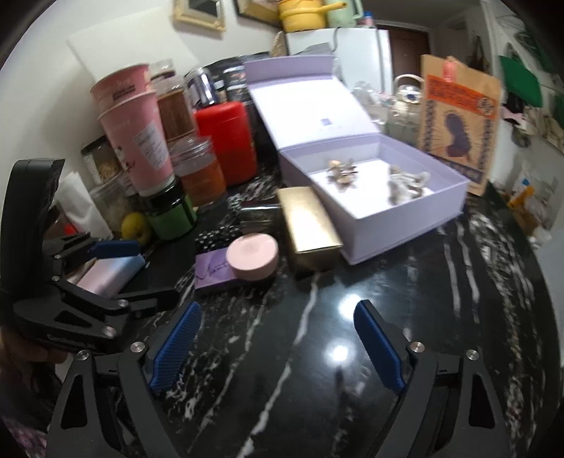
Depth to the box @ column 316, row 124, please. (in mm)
364mm
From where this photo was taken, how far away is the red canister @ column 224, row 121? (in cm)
31.7cm
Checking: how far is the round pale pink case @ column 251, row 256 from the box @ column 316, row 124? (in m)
0.300m
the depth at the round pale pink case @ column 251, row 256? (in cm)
20.3cm
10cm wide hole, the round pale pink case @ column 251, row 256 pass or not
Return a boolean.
true
